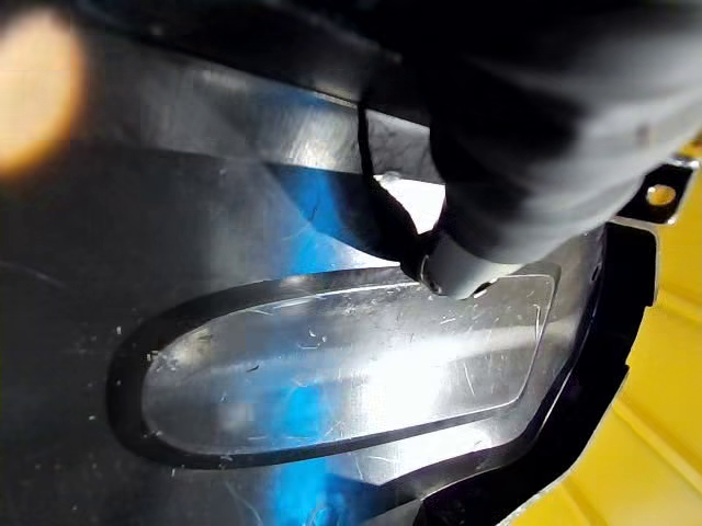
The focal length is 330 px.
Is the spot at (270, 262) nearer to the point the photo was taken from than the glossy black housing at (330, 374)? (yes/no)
Yes
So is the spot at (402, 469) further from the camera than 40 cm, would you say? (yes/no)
No
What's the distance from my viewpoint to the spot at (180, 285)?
Roughly 7.8 cm
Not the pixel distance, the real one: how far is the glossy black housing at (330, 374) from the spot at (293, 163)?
Roughly 6.9 cm
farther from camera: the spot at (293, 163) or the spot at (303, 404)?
The spot at (303, 404)
